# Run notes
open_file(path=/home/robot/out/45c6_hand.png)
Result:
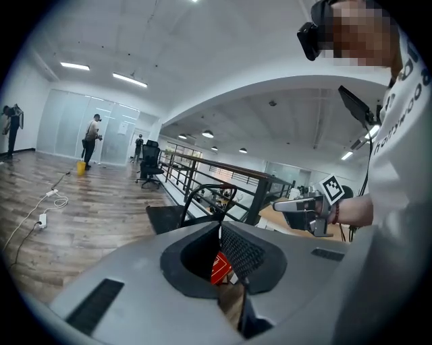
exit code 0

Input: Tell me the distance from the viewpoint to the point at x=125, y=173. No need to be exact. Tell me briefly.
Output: 2.6m from the camera.
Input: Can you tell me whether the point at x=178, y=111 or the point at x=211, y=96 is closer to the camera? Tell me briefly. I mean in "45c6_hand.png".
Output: The point at x=211, y=96, I think.
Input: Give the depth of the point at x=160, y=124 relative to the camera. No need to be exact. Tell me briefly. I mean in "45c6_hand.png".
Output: The point at x=160, y=124 sits about 4.0m away.
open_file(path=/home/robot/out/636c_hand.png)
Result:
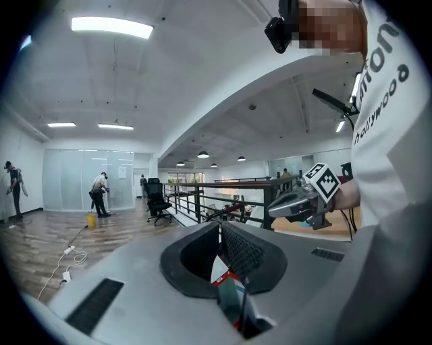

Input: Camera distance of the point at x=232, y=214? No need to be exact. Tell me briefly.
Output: Roughly 1.2m.
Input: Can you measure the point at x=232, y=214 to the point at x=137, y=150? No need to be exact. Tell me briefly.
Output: Approximately 4.7m.
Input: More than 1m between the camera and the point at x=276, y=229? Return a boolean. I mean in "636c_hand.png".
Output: false
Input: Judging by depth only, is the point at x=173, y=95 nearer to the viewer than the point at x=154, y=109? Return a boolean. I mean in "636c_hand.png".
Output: true
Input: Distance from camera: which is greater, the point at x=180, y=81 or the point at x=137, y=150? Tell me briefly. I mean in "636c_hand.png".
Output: I'd go with the point at x=137, y=150.
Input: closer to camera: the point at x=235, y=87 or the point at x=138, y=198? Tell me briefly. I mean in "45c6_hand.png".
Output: It looks like the point at x=235, y=87 is nearer.
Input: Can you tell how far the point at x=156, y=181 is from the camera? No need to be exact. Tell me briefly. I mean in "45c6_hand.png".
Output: Its depth is about 2.6m.
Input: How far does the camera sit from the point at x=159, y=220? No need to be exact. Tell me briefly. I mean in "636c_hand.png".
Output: I'd estimate 2.4m.
